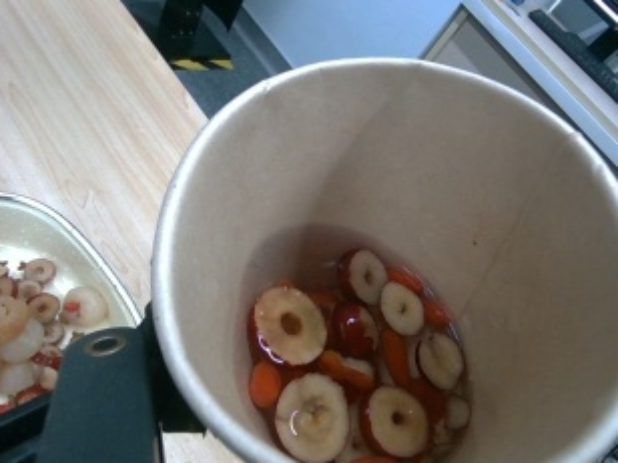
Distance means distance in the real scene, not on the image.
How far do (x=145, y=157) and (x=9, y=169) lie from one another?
119 millimetres

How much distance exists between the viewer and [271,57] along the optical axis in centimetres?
180.3

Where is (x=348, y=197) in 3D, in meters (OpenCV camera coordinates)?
(0.011, -0.010, 0.125)

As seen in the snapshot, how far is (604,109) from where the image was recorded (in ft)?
3.70

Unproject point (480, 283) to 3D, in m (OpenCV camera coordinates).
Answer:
(0.047, 0.014, 0.116)

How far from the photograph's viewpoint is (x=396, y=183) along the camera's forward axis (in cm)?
12.0

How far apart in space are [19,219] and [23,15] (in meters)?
0.38

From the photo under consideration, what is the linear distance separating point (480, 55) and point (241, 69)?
35.40 inches

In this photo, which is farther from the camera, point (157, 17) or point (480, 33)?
point (157, 17)

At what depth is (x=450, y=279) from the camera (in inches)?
5.10

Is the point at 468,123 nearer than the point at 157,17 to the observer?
Yes

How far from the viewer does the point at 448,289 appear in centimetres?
13.2

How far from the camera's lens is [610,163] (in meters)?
1.08

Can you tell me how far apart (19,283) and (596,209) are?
0.836 ft

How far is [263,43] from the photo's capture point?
71.31 inches

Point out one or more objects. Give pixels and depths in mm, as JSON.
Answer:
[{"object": "paper cup", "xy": [404, 261], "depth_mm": 141}]

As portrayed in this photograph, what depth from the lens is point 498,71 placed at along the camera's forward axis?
1.24m

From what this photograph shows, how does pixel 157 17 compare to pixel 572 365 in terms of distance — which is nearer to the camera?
pixel 572 365
